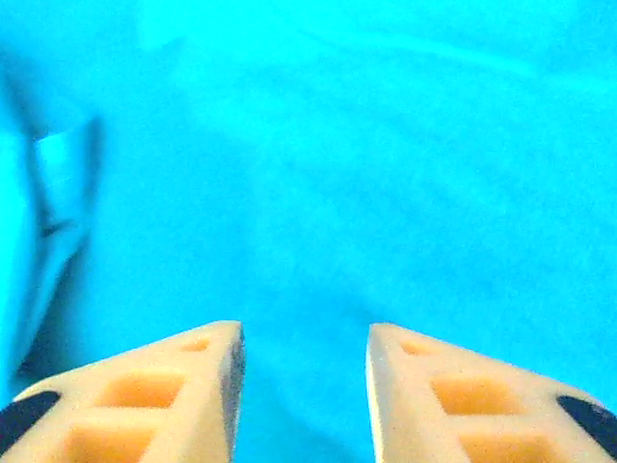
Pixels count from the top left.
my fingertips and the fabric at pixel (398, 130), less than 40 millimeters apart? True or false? False
